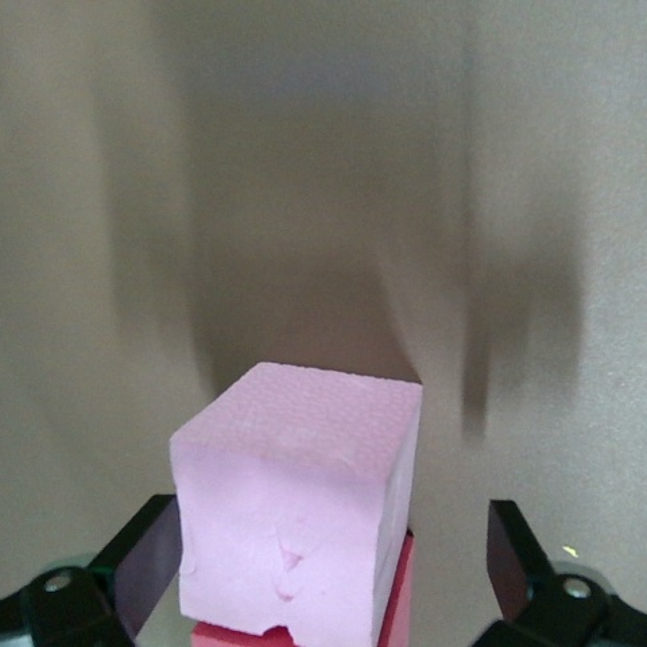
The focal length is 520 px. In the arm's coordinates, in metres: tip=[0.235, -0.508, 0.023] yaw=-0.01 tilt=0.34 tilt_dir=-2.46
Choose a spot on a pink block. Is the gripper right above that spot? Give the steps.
Pink block: pixel (293, 465)
Going straight down, the gripper lands at: (335, 526)
Offset right in the image ~ 0.000 m
Offset up in the image ~ 0.037 m
Image right, in the arm's axes = (cos(yaw), sin(yaw)) = (cos(-0.01), sin(-0.01)) = (1.000, -0.010)
Image up, in the arm's axes = (-sin(yaw), cos(yaw)) = (0.010, 1.000)
Move = offset right * image right + offset up * image up = 0.000 * (1.000, -0.010) + 0.037 * (0.010, 1.000) = (0.000, 0.037) m
New position = tip + move = (0.235, -0.508) + (0.000, 0.037) = (0.235, -0.471) m
Length of the move = sqrt(0.000**2 + 0.037**2) = 0.037 m
Lined up (within 0.02 m)? 0.037 >= 0.02, so no
